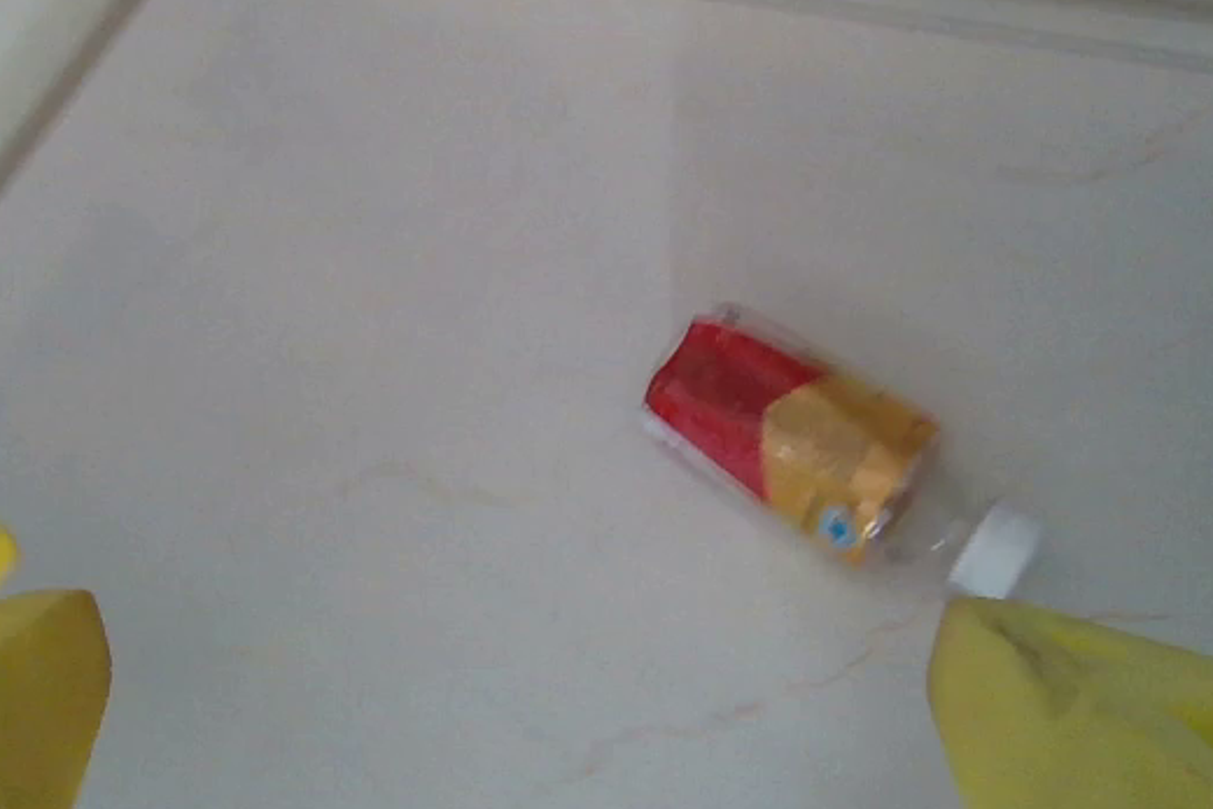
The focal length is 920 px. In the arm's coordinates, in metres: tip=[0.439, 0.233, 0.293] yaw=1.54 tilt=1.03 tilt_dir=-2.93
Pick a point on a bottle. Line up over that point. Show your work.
Bottle: at (791, 432)
Going straight down, the gripper lands at: (798, 771)
Offset right in the image ≈ 0.018 m
Offset up in the image ≈ 0.099 m
Image right, in the arm's axes = (cos(yaw), sin(yaw)) = (cos(1.54), sin(1.54)) = (0.031, 1.000)
Image up, in the arm's axes = (-sin(yaw), cos(yaw)) = (-1.000, 0.031)
Move = offset right × image right + offset up × image up = 0.018 × (0.031, 1.000) + 0.099 × (-1.000, 0.031) = (-0.098, 0.021) m
New position = tip + move = (0.439, 0.233) + (-0.098, 0.021) = (0.341, 0.254) m
Length of the move = √((-0.098)² + 0.021²) = 0.100 m
Lined up to begin with (within 0.02 m)? 0.100 ≥ 0.02, so no
